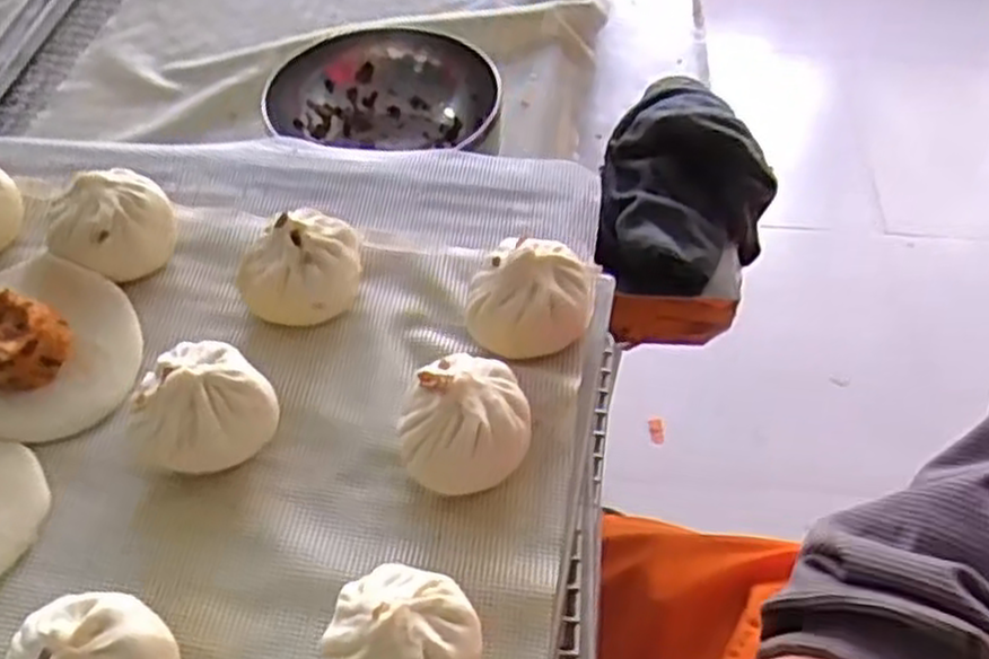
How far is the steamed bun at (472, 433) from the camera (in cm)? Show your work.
Edge pixels: (462, 352), (462, 496)
Actual size ≈ 5.9 cm
Apparent size = 496 − 352 = 144 px
Focal length ≈ 880 px
Depth = focal length × actual size / apparent size = 880 × 5.9 / 144 = 36.1 cm
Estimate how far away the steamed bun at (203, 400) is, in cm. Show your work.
Edge pixels: (129, 411), (279, 411)
Actual size ≈ 6.2 cm
Apparent size = 279 − 129 = 150 px
Depth = focal length × actual size / apparent size = 880 × 6.2 / 150 = 36.4 cm
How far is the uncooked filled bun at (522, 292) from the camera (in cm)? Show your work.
Edge pixels: (466, 297), (595, 297)
Actual size ≈ 5.9 cm
Apparent size = 595 − 466 = 129 px
Depth = focal length × actual size / apparent size = 880 × 5.9 / 129 = 40.2 cm
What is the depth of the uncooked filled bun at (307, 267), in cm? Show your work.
Edge pixels: (238, 267), (363, 267)
Actual size ≈ 5.8 cm
Apparent size = 363 − 238 = 125 px
Depth = focal length × actual size / apparent size = 880 × 5.8 / 125 = 40.8 cm
